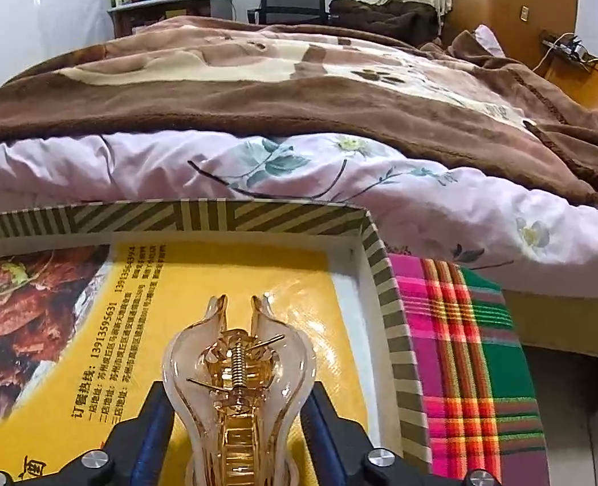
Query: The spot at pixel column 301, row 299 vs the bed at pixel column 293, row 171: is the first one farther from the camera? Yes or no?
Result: No.
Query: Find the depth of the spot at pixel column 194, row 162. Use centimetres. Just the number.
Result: 41.4
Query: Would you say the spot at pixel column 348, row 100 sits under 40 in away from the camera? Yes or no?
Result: Yes.
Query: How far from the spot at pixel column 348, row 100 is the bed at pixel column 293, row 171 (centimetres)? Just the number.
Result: 30.0
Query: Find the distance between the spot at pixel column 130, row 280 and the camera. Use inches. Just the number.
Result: 7.0
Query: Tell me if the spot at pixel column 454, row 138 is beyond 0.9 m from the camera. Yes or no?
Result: No.
